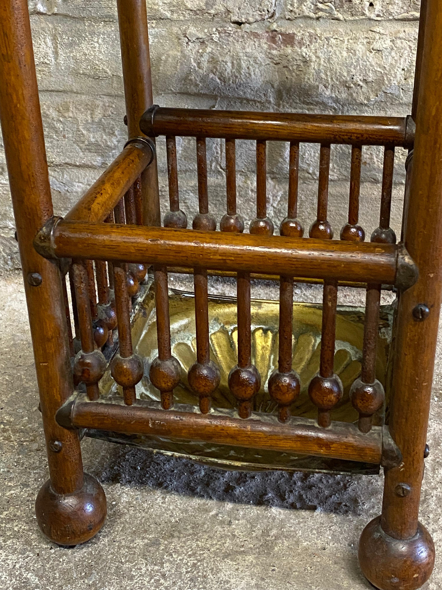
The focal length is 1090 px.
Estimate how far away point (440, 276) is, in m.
0.685
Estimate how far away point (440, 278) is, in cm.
68.6
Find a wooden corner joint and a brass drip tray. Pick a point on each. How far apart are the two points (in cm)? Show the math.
Wooden corner joint: at (405, 269), depth: about 68.2 cm
Brass drip tray: at (263, 366), depth: about 92.6 cm
Difference across the image: about 11.0 cm
Depth difference = 92.6 - 68.2 = 24.4 cm
Distance = sqrt(difference across the image^2 + depth difference^2) = sqrt(11.0^2 + 24.4^2) = 26.8 cm
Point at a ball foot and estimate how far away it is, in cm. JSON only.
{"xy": [71, 512], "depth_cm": 78.6}
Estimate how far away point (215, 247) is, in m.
0.699
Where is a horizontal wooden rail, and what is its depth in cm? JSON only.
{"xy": [228, 251], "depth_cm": 69.8}
